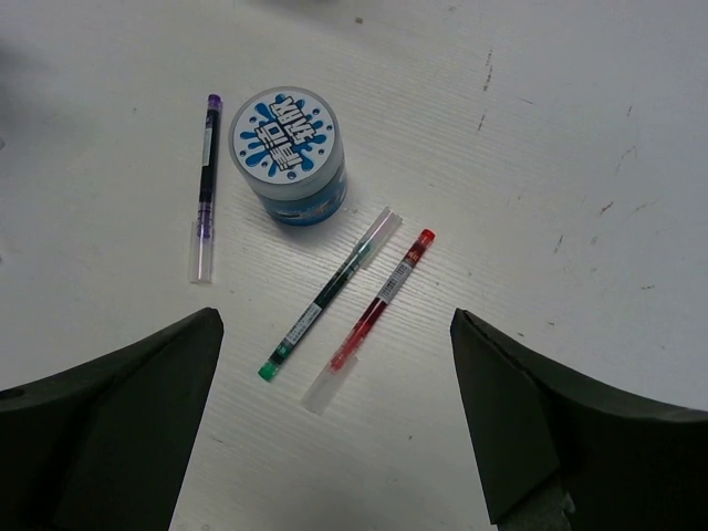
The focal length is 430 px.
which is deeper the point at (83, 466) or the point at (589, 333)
the point at (589, 333)
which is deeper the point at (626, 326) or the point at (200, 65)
the point at (200, 65)
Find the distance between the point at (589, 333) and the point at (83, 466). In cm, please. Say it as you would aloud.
twenty-nine centimetres
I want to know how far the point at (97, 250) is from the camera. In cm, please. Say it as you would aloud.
thirty-one centimetres
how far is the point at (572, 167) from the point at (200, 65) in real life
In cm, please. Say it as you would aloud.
twenty-nine centimetres
